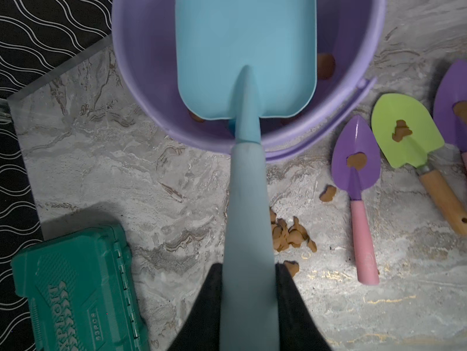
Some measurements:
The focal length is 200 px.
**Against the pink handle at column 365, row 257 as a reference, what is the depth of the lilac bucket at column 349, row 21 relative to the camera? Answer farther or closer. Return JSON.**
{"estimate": "closer"}

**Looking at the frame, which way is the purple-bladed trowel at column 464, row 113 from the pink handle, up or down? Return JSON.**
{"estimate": "up"}

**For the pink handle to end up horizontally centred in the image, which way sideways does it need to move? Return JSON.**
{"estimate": "left"}

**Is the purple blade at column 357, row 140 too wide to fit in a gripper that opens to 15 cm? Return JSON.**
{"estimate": false}

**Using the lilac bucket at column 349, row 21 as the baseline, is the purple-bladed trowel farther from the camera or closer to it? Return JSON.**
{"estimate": "farther"}

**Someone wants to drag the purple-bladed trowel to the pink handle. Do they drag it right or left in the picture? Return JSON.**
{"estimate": "left"}

